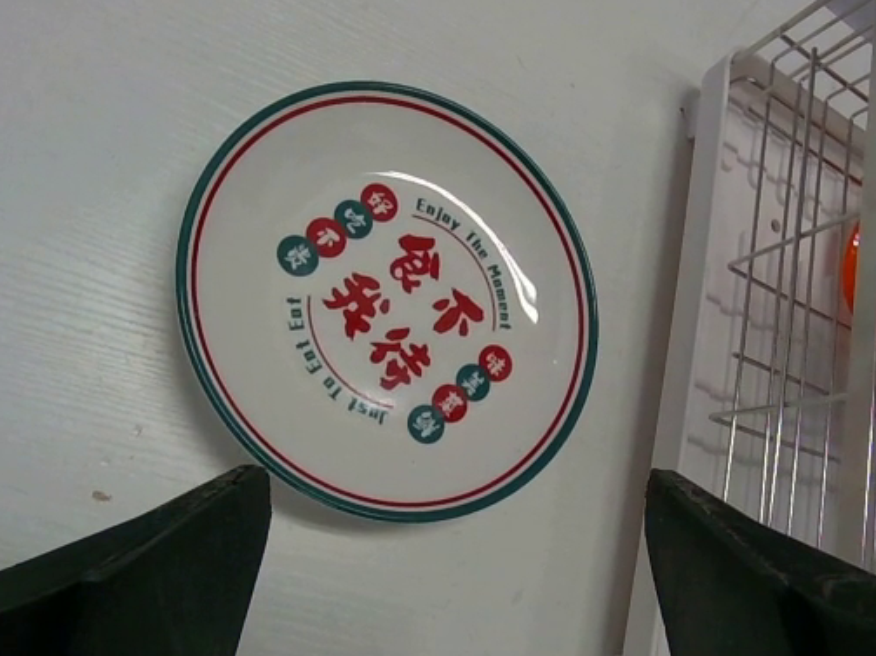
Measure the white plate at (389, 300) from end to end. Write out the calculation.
Real span ≈ 19.7 cm
Opposite edges: (285, 100), (487, 503)
Span in pixels = √((487 - 285)² + (503 - 100)²) = 451 px
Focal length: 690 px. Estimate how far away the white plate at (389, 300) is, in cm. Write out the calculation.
Depth = focal length × real span / span in pixels = 690 × 19.7 / 451 = 30.1 cm
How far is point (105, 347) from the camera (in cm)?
27.7
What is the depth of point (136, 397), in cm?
28.1
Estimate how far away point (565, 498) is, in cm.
37.2
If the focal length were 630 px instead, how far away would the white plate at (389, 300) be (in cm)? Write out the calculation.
Depth = focal length × real span / span in pixels = 630 × 19.7 / 451 = 27.5 cm
